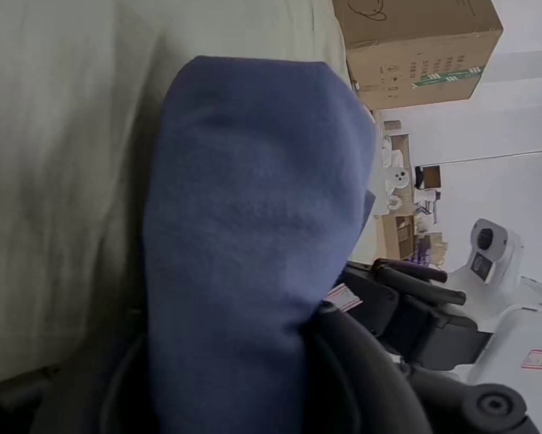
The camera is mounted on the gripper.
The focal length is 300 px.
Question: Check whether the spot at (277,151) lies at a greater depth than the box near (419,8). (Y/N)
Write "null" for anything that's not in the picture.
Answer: N

